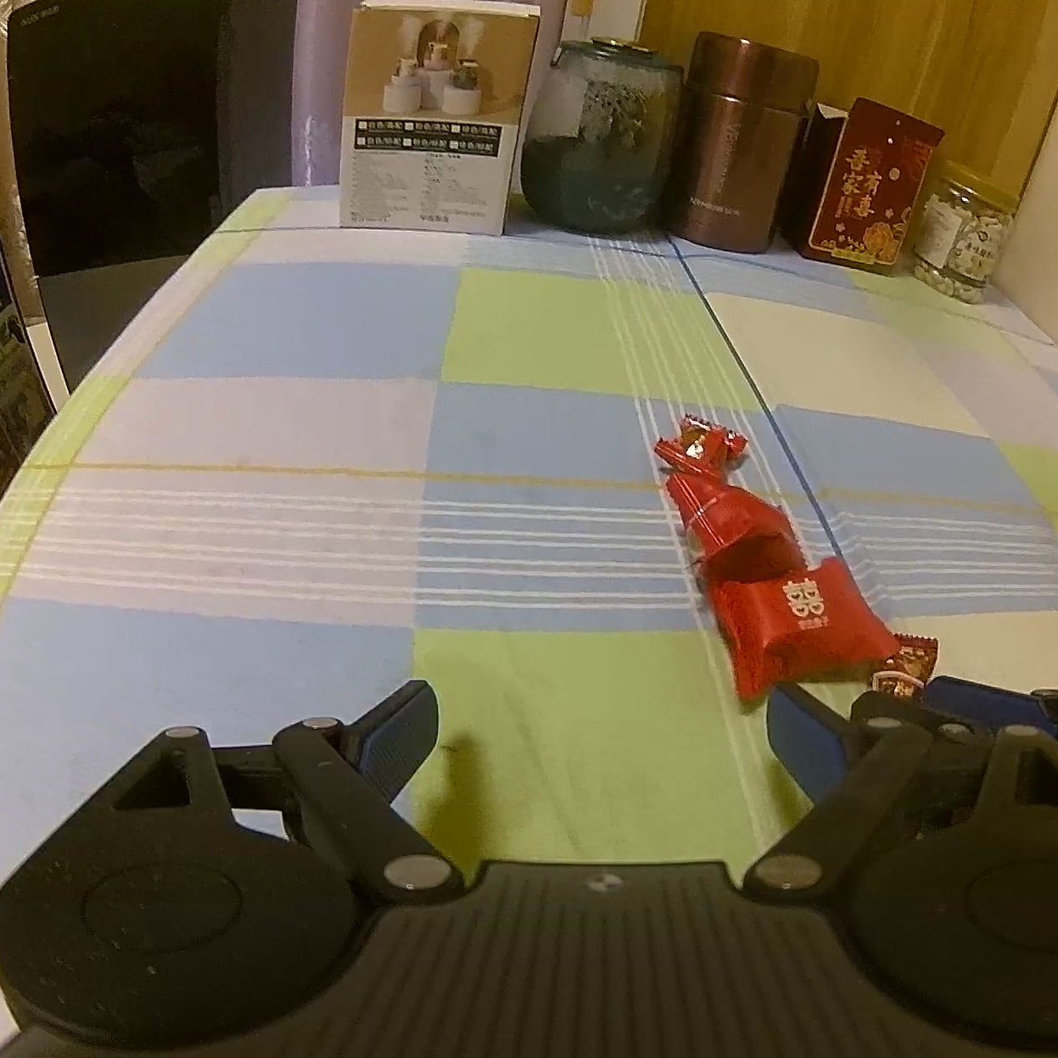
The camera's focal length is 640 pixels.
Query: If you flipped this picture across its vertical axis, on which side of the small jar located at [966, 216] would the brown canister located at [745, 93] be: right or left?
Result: Right.
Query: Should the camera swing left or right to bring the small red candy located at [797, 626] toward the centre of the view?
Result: Right.
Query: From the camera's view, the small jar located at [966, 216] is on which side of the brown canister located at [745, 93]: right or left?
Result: Right.
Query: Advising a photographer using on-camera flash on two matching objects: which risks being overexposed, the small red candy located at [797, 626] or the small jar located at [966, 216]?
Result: The small red candy.
